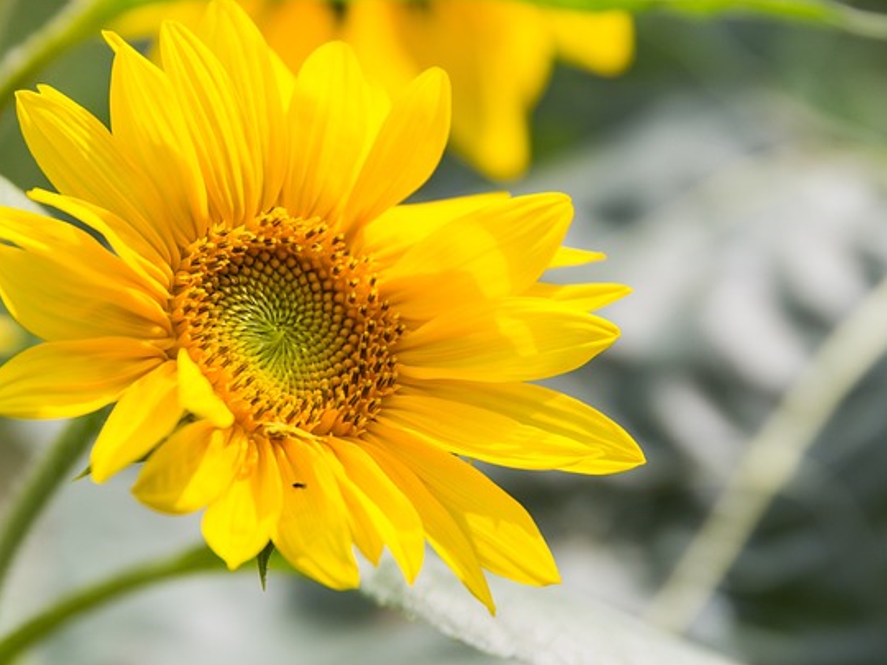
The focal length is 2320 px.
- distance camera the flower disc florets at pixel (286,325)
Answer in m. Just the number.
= 0.496
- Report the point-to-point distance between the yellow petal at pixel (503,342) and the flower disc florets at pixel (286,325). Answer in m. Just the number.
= 0.055
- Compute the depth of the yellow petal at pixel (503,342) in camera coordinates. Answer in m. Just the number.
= 0.463
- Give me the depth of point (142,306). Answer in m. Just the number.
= 0.460
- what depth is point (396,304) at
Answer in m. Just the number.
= 0.489
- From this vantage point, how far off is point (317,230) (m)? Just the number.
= 0.483
